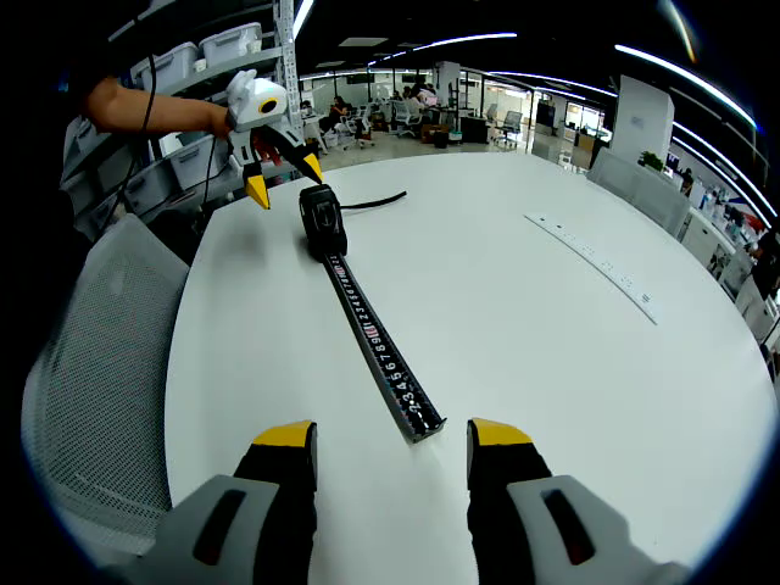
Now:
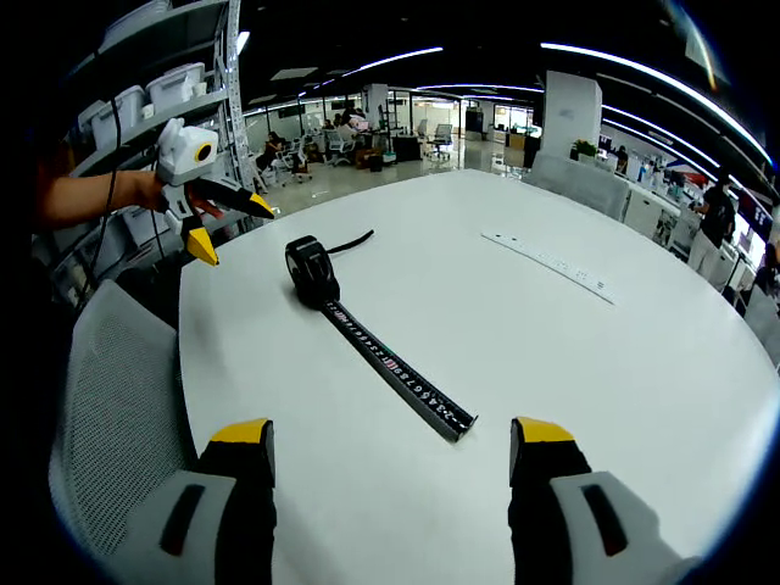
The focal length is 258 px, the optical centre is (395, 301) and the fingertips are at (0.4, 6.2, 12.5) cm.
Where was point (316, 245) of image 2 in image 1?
[327, 193]
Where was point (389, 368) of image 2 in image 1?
[367, 335]
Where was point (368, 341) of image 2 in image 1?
[357, 302]
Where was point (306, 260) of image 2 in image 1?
[313, 207]
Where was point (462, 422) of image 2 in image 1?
[427, 421]
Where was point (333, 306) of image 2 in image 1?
[336, 260]
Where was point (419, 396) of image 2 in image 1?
[388, 376]
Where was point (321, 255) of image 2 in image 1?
[330, 204]
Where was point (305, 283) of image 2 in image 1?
[311, 232]
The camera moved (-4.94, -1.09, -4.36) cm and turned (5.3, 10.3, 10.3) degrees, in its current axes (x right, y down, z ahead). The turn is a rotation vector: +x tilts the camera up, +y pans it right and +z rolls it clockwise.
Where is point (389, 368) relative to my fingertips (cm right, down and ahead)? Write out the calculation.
Match in image 1: (367, 335)
Lens distortion: small
Corrected for the turn = (367, 335) rotated by (-5.3, -10.3, -10.3) degrees = (327, 370)
Disparity in x = 327 - 389 = -62 px
Pixels from centre = 327 - 395 = -68 px
Depth = (focal length * move right - pixels from centre * move ahead) / disparity = (258 * (-4.94) - (-68) * (-4.36)) / (-62) = (-1274.52 - 296.48) / (-62) = -1571 / (-62) = 25.3 cm
Right of the camera ~ -0.6 cm
Down from the camera ~ 6.8 cm
Offset = (right, down, depth) - fingertips = (-0.6, 6.8, 25.3) - (0.4, 6.2, 12.5) = (-1.0, 0.6, 12.8) cm
Would closing now pinch that exact spot? no
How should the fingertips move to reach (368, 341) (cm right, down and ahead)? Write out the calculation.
Match in image 1: (357, 302)
Lens distortion: small
Corrected for the turn = (357, 302) rotated by (-5.3, -10.3, -10.3) degrees = (311, 338)
Disparity in x = 311 - 368 = -57 px
Pixels from centre = 311 - 395 = -84 px
Depth = (focal length * move right - pixels from centre * move ahead) / disparity = (258 * (-4.94) - (-84) * (-4.36)) / (-57) = (-1274.52 - 366.24) / (-57) = -1640.76 / (-57) = 28.8 cm
Right of the camera = (x - centre x) * depth / focal length = (368 - 395) * 28.8 / 258 = -3.0 cm
Down from the camera = (y - centre y) * depth / focal length = (341 - 301) * 28.8 / 258 = 4.5 cm
Offset = (right, down, depth) - fingertips = (-3.0, 4.5, 28.8) - (0.4, 6.2, 12.5) = (-3.4, -1.7, 16.3) cm
Would closing now pinch that exact spot? no
